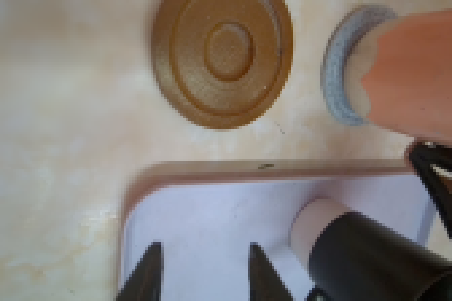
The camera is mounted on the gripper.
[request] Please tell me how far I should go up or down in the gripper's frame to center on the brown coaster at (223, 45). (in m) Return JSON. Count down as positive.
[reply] {"down_m": -0.050}
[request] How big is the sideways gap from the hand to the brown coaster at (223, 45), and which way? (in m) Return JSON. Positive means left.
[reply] {"left_m": -0.015}
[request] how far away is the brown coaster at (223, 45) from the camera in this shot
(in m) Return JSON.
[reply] {"estimate_m": 0.180}
